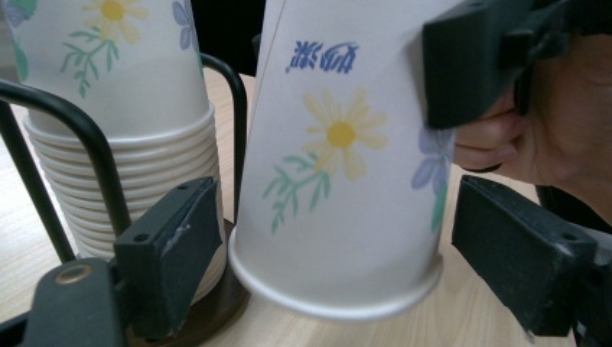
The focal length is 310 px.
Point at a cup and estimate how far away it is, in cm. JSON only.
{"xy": [334, 255], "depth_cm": 7.6}
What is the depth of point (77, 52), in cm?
9.7
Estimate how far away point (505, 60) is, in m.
0.067
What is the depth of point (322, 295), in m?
0.078
